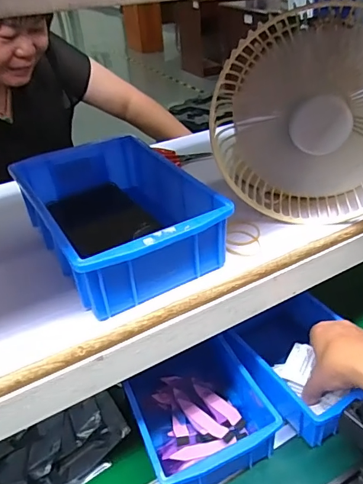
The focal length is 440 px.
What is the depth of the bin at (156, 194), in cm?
40.6
